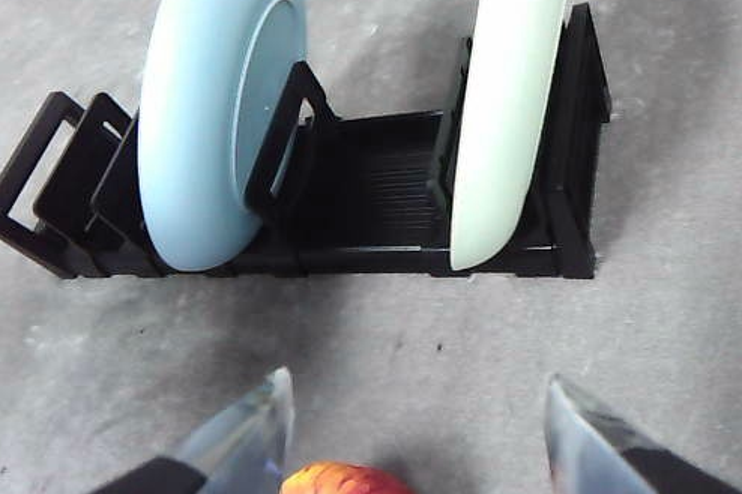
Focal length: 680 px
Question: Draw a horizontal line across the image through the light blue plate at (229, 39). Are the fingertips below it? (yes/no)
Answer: Yes.

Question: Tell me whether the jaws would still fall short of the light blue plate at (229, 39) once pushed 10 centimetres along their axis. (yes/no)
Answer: Yes

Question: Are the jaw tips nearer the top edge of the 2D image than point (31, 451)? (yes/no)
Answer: Yes.

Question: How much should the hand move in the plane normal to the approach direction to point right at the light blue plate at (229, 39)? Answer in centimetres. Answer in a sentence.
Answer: Aligning the claw with the light blue plate at (229, 39) in gripper coordinates takes 8.3 centimetres to the left and 5.6 centimetres up.

